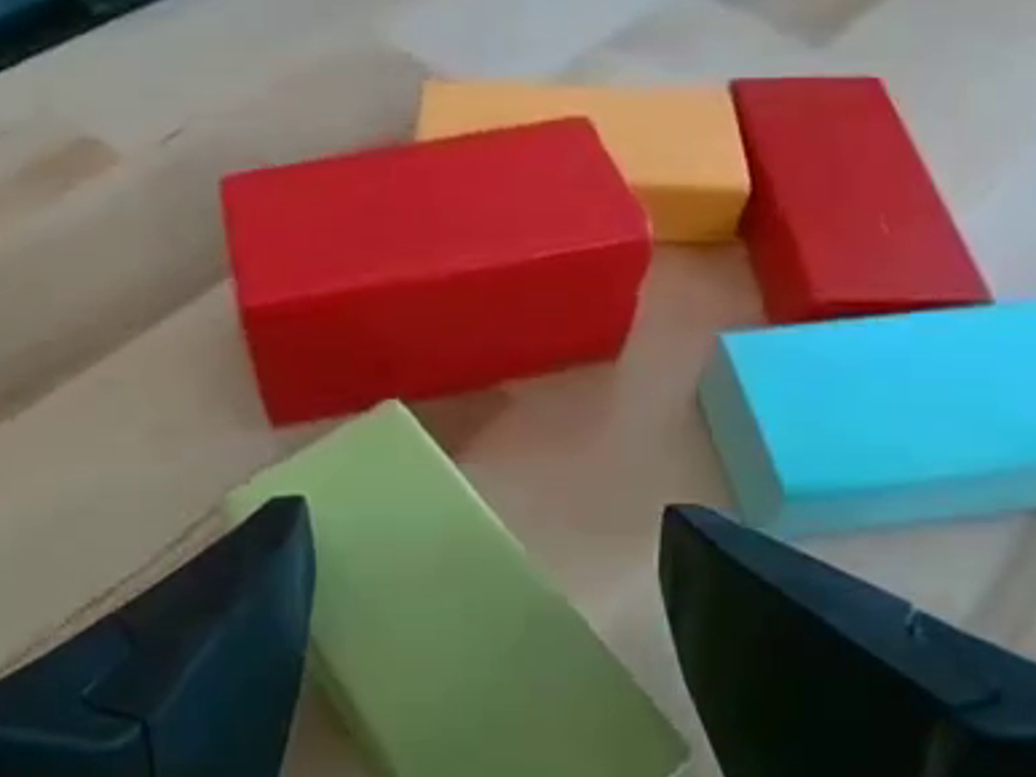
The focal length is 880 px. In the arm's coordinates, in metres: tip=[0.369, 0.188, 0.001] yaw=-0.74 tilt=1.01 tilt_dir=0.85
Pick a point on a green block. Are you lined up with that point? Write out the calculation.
Green block: pixel (461, 628)
Spot straight below the gripper: (499, 538)
Error right in the image ≈ -0.005 m
Error up in the image ≈ -0.013 m
Image right, in the arm's axes = (cos(yaw), sin(yaw)) = (cos(-0.74), sin(-0.74)) = (0.738, -0.674)
Image up, in the arm's axes = (-sin(yaw), cos(yaw)) = (0.674, 0.738)
Move = error right × image right + error up × image up = -0.005 × (0.738, -0.674) + (-0.013) × (0.674, 0.738) = (-0.012, -0.006) m
Goal = tip + move = (0.369, 0.188) + (-0.012, -0.006) = (0.357, 0.182) m
Distance to move = √((-0.012)² + (-0.006)²) = 0.013 m
Lined up (within 0.02 m)? 0.013 < 0.02, so yes
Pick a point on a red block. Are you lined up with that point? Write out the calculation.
Red block: pixel (432, 261)
Spot straight below the gripper: (499, 538)
Error right in the image ≈ -0.008 m
Error up in the image ≈ 0.032 m
Image right, in the arm's axes = (cos(yaw), sin(yaw)) = (cos(-0.74), sin(-0.74)) = (0.738, -0.674)
Image up, in the arm's axes = (-sin(yaw), cos(yaw)) = (0.674, 0.738)
Move = error right × image right + error up × image up = -0.008 × (0.738, -0.674) + 0.032 × (0.674, 0.738) = (0.016, 0.029) m
Goal = tip + move = (0.369, 0.188) + (0.016, 0.029) = (0.385, 0.217) m
Distance to move = √(0.016² + 0.029²) = 0.033 m
Lined up (within 0.02 m)? 0.033 ≥ 0.02, so no
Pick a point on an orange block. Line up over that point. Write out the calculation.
Orange block: pixel (678, 154)
Spot straight below the gripper: (499, 538)
Error right in the image ≈ 0.034 m
Error up in the image ≈ 0.069 m
Image right, in the arm's axes = (cos(yaw), sin(yaw)) = (cos(-0.74), sin(-0.74)) = (0.738, -0.674)
Image up, in the arm's axes = (-sin(yaw), cos(yaw)) = (0.674, 0.738)
Move = error right × image right + error up × image up = 0.034 × (0.738, -0.674) + 0.069 × (0.674, 0.738) = (0.072, 0.028) m
Goal = tip + move = (0.369, 0.188) + (0.072, 0.028) = (0.441, 0.216) m
Distance to move = √(0.072² + 0.028²) = 0.077 m
Lined up to begin with (within 0.02 m)? 0.077 ≥ 0.02, so no
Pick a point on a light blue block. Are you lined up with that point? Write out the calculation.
Light blue block: pixel (946, 411)
Spot straight below the gripper: (499, 538)
Error right in the image ≈ 0.059 m
Error up in the image ≈ 0.016 m
Image right, in the arm's axes = (cos(yaw), sin(yaw)) = (cos(-0.74), sin(-0.74)) = (0.738, -0.674)
Image up, in the arm's axes = (-sin(yaw), cos(yaw)) = (0.674, 0.738)
Move = error right × image right + error up × image up = 0.059 × (0.738, -0.674) + 0.016 × (0.674, 0.738) = (0.054, -0.028) m
Goal = tip + move = (0.369, 0.188) + (0.054, -0.028) = (0.423, 0.160) m
Distance to move = √(0.054² + (-0.028)²) = 0.061 m
Lined up (within 0.02 m)? 0.061 ≥ 0.02, so no
